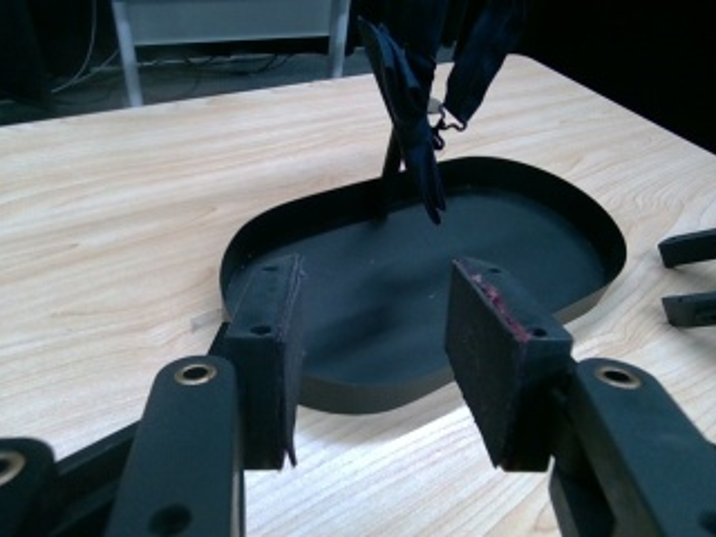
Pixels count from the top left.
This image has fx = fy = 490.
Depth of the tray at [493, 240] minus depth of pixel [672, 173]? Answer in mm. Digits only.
-126

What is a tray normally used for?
It is used for holding or carrying things.

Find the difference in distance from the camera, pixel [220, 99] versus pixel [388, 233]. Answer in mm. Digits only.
116

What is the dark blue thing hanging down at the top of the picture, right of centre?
A piece of dark blue fabric

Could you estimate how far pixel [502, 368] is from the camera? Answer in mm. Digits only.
79

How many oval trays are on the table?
One

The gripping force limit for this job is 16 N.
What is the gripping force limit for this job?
16 N

